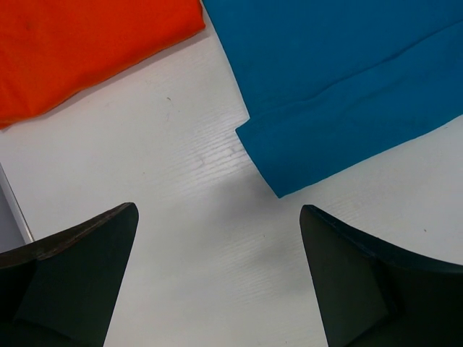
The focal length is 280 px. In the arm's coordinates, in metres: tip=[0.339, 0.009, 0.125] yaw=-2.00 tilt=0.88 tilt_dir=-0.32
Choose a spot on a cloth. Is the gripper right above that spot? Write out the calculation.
Cloth: pixel (61, 47)
Where the gripper would land: (239, 195)
Error right in the image ≈ -0.156 m
Error up in the image ≈ 0.132 m
Image right, in the arm's axes = (cos(yaw), sin(yaw)) = (cos(-2.00), sin(-2.00)) = (-0.416, -0.909)
Image up, in the arm's axes = (-sin(yaw), cos(yaw)) = (0.909, -0.416)
Move = error right × image right + error up × image up = -0.156 × (-0.416, -0.909) + 0.132 × (0.909, -0.416) = (0.185, 0.087) m
Target = tip + move = (0.339, 0.009) + (0.185, 0.087) = (0.524, 0.096) m
Distance to move = √(0.185² + 0.087²) = 0.204 m
Lined up (within 0.02 m)? 0.204 ≥ 0.02, so no
